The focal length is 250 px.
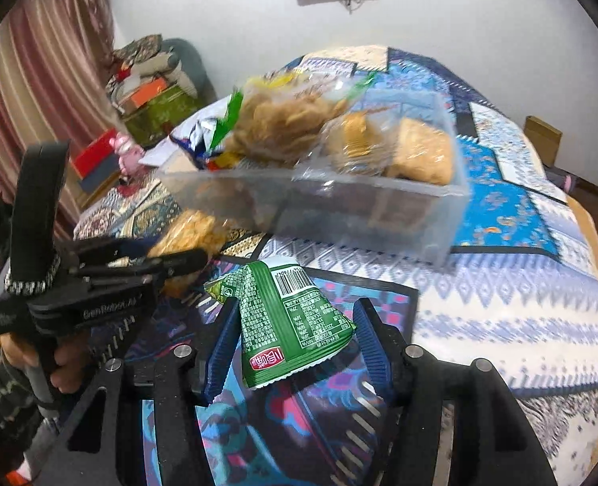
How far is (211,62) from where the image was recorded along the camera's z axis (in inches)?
48.44

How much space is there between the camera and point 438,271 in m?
0.157

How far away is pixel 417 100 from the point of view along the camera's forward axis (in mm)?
198

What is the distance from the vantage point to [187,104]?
4.264ft

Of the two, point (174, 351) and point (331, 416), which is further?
point (331, 416)

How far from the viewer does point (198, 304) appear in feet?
0.584

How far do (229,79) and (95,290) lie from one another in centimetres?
168.0

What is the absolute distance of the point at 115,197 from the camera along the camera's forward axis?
2.314 ft

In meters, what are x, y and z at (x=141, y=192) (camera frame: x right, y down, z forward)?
(-0.528, -0.169, 0.694)

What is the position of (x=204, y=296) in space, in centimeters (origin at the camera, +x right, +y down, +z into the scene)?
(-7.4, 4.2, 18.2)

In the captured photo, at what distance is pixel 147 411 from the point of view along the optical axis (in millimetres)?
119

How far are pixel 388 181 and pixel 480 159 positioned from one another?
20.8cm

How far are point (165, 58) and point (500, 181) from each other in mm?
1770

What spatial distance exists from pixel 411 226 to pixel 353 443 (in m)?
0.131

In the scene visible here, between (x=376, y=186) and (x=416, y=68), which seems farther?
(x=416, y=68)

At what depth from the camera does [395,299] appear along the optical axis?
0.490 ft

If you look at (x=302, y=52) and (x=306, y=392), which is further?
(x=302, y=52)

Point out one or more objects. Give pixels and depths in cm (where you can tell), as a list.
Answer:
- green packet (287,322): 10.6 cm
- patterned quilt (515,298)
